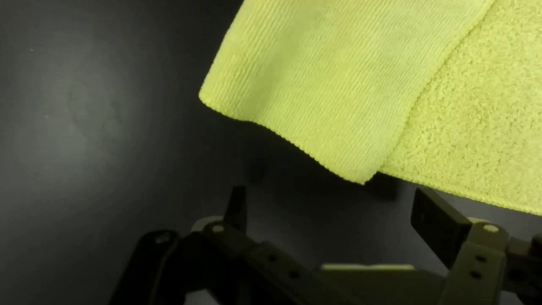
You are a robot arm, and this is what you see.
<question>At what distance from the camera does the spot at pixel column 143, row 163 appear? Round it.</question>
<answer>about 18cm</answer>
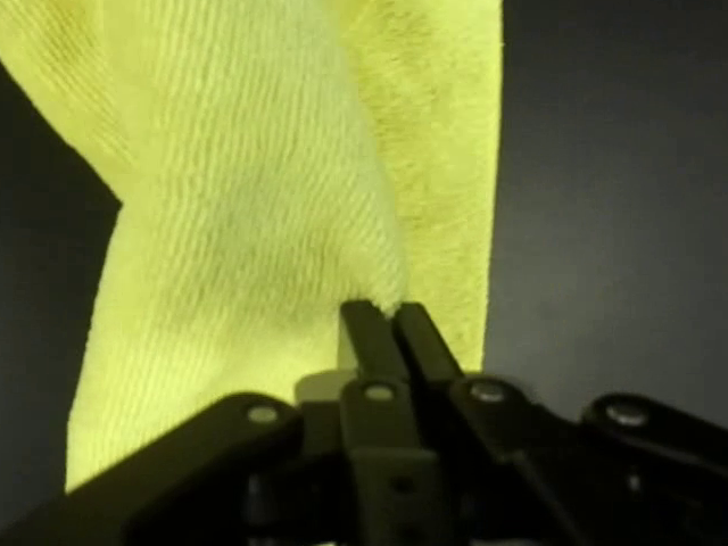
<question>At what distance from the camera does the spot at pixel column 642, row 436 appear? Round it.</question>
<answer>about 12cm</answer>
